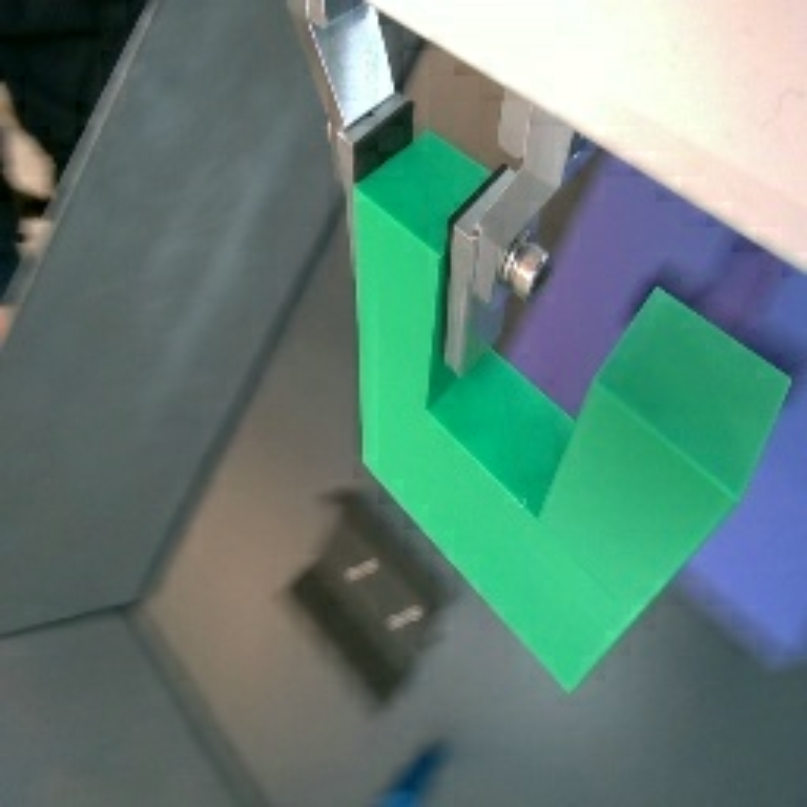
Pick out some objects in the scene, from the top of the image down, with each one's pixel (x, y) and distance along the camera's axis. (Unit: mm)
1. purple box: [628, 238]; 362 mm
2. black plastic part: [370, 594]; 441 mm

